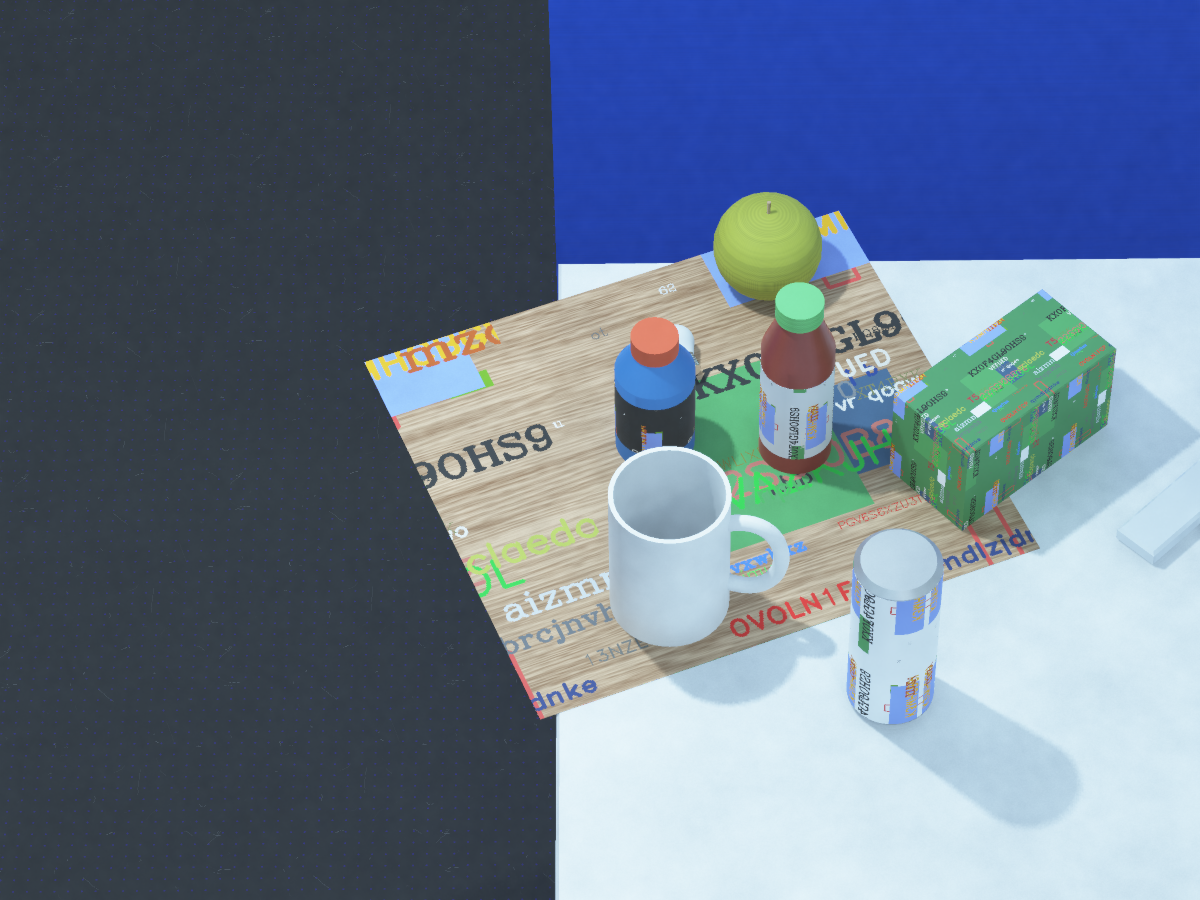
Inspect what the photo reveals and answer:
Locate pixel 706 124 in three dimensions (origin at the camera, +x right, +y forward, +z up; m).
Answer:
(0.079, 3.290, 0.241)

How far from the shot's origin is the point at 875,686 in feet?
8.72

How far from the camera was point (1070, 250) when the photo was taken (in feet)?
11.16

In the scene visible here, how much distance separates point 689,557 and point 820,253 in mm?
303

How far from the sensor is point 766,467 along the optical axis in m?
2.81

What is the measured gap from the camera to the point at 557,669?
2.72 metres

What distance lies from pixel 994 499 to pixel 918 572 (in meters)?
0.20

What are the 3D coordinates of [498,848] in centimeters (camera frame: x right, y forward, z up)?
(-7.8, 341.4, -30.6)

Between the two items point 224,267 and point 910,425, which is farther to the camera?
point 224,267

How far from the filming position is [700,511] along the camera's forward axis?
272.8 cm

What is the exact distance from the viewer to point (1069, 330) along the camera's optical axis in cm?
278.1

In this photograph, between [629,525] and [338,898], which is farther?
[338,898]

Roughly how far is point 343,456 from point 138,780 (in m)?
0.35

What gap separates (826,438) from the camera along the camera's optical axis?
2.80 meters

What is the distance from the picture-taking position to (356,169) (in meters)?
3.85

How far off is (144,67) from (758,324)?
46.78 inches

